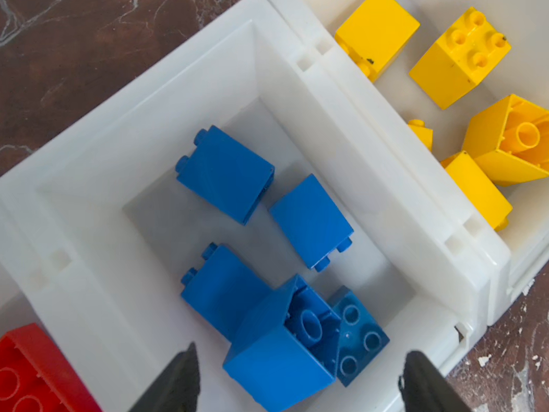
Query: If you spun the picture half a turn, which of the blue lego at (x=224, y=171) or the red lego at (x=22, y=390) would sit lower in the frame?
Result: The blue lego
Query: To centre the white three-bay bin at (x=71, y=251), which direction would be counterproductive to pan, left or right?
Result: Right
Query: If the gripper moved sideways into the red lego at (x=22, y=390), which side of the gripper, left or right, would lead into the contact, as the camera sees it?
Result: Left
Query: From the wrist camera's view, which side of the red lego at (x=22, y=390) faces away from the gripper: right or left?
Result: Left
